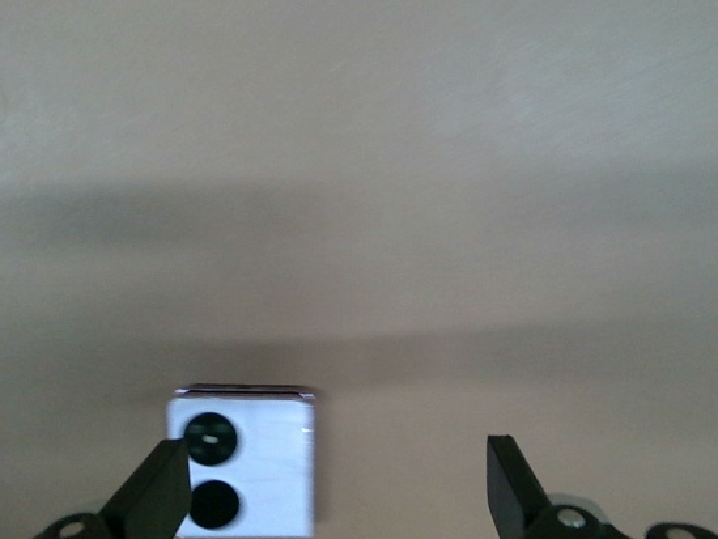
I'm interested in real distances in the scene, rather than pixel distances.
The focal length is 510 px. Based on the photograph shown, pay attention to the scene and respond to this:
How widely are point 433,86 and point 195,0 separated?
118 mm

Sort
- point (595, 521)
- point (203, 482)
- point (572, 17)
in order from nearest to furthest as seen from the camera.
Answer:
point (595, 521) < point (572, 17) < point (203, 482)

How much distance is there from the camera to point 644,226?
0.841ft

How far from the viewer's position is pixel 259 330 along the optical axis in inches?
10.54

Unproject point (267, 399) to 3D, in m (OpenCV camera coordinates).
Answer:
(-0.047, 0.066, 0.260)

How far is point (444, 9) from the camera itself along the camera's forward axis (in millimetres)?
233

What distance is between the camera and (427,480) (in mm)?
289

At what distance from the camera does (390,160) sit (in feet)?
0.815

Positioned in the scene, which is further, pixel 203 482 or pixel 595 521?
pixel 203 482

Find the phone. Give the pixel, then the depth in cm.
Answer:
[258, 469], 26.5 cm

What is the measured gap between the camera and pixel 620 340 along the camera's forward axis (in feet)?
0.887

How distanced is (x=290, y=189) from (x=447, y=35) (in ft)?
0.343

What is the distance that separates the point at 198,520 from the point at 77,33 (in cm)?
24.9

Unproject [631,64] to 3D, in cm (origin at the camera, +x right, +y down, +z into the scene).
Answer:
(13.2, -9.9, 23.8)

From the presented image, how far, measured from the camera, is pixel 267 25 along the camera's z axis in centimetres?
23.4

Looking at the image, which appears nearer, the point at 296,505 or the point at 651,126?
the point at 651,126

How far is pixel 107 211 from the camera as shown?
0.253 metres

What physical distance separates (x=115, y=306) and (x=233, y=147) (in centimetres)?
10.4
